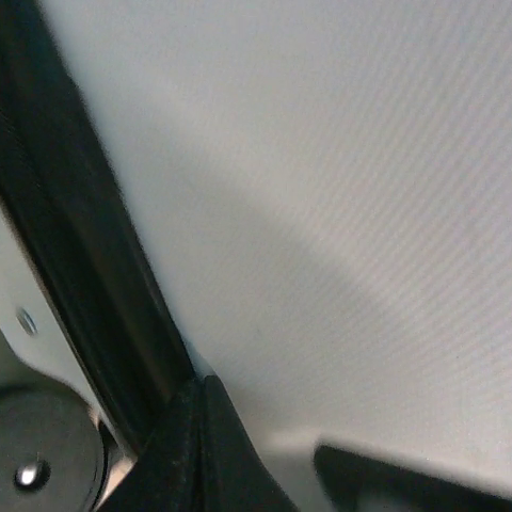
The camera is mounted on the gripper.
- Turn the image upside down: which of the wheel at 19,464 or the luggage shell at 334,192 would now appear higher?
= the wheel
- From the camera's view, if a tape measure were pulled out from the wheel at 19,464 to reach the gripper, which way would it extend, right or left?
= right
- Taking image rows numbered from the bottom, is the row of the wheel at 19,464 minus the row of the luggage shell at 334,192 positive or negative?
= negative
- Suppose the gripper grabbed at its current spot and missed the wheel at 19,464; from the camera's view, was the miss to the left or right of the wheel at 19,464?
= right
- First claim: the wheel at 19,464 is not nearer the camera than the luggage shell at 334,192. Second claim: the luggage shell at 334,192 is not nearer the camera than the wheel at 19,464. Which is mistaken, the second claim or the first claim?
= the second claim
